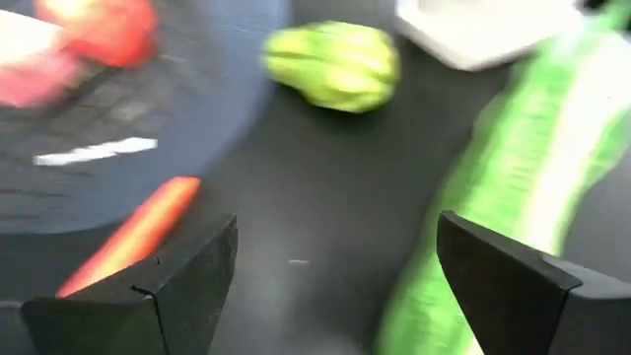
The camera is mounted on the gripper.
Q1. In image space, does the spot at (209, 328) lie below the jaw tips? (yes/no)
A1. Yes.

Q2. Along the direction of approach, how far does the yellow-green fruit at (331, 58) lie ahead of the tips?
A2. It's 13.8 centimeters.

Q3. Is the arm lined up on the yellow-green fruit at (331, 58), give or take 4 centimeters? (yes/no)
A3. no

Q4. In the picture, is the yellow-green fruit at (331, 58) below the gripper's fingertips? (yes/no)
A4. No.

